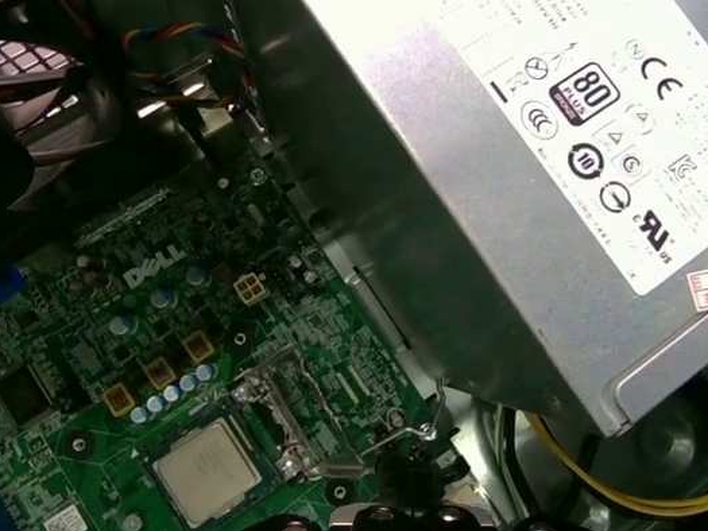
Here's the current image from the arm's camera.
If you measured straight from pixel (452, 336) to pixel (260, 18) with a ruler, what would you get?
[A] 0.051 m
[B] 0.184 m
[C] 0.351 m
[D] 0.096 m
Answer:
D
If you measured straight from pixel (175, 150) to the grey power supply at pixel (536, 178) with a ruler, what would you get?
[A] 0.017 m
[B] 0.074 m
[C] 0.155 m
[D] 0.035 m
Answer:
C
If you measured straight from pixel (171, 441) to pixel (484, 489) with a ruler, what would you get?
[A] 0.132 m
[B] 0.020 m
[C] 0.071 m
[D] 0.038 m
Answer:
A
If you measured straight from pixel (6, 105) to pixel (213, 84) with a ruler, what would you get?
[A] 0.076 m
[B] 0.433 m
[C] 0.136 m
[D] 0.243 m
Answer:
A
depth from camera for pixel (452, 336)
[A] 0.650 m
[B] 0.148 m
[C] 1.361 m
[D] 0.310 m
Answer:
B
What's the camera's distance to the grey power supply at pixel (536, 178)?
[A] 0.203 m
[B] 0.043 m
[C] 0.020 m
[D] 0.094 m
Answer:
D
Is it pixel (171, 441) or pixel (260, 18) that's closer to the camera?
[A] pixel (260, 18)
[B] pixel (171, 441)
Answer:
A
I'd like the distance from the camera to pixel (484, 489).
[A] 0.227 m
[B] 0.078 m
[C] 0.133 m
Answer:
A
